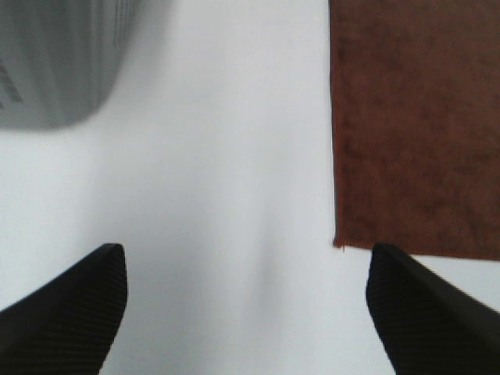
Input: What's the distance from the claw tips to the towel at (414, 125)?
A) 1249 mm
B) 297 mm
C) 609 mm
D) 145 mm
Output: B
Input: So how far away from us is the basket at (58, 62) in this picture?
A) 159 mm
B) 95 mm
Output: A
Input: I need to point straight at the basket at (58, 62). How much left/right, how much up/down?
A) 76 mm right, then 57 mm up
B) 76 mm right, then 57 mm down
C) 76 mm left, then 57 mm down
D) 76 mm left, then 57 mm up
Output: D
